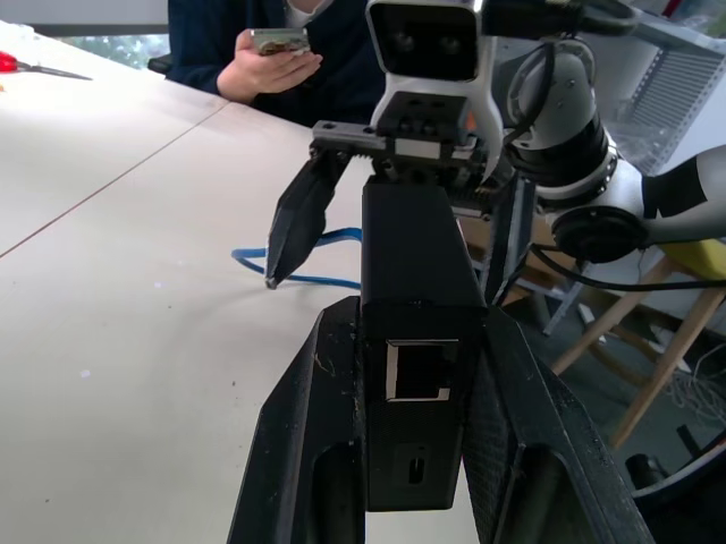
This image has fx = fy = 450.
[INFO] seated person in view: yep
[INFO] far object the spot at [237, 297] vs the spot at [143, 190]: the spot at [143, 190]
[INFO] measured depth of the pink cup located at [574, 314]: no pink cup in view
